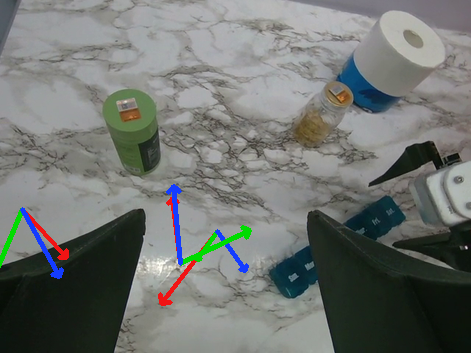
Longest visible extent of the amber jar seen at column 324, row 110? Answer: 0.097 m
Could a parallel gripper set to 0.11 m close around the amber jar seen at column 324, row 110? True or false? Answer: True
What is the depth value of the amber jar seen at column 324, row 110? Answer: 0.361 m
